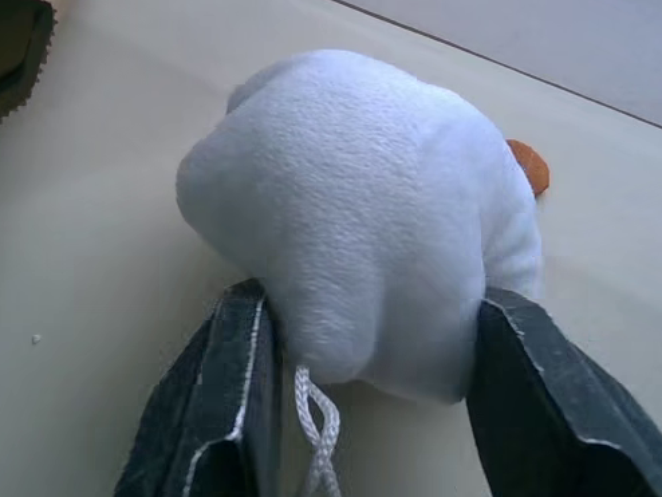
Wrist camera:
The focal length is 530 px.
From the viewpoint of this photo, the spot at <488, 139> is 4 inches away.
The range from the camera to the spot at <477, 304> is 3 inches.
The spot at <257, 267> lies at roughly 3 inches from the camera.
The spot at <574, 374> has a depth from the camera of 3 inches.
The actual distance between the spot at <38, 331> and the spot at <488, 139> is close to 4 inches.
